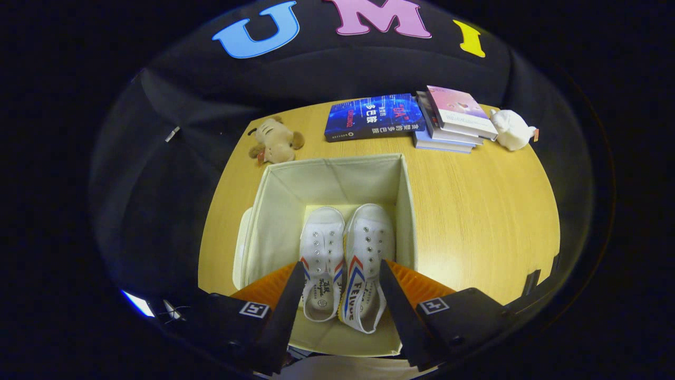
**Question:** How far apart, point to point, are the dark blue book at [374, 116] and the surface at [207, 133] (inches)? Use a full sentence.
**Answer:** The actual distance between the dark blue book at [374, 116] and the surface at [207, 133] is close to 36 inches.

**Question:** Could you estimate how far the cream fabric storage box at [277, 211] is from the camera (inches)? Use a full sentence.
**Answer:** The estimated depth of the cream fabric storage box at [277, 211] from the camera is 10 inches.

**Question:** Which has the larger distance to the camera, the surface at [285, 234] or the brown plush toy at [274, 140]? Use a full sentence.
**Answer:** Of the surface at [285, 234] and the brown plush toy at [274, 140], the more distant from the viewpoint is the brown plush toy at [274, 140].

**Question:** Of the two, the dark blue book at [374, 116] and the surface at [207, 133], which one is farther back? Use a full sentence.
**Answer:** Ranking the dark blue book at [374, 116] and the surface at [207, 133] by depth, the farther comes out as the surface at [207, 133].

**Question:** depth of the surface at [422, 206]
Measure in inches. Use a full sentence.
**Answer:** The surface at [422, 206] lies at roughly 13 inches from the camera.

